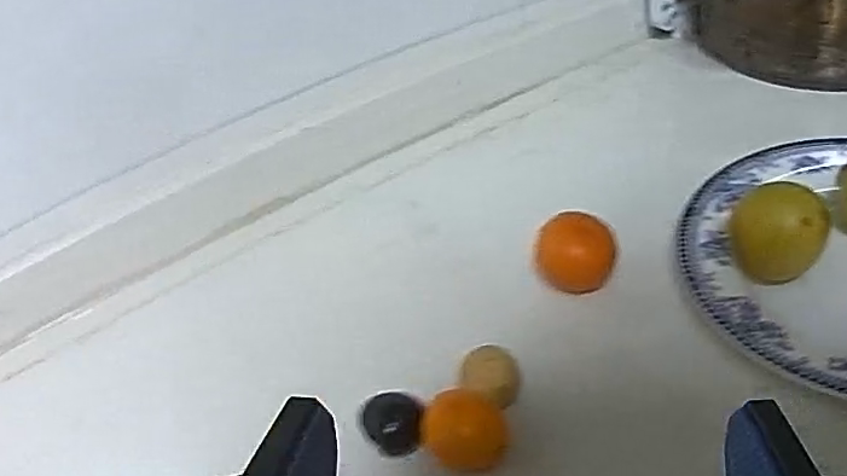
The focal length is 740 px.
Prompt: To push the dark fruit at (x=389, y=423) closer to the single orange at (x=576, y=250), which way in the camera image should the gripper shove it, left or right?
Response: right

Prompt: Splitting the picture with one vertical line so the single orange at (x=576, y=250) and the dark fruit at (x=389, y=423) land on different sides, which side gets the single orange at (x=576, y=250): right or left?
Response: right

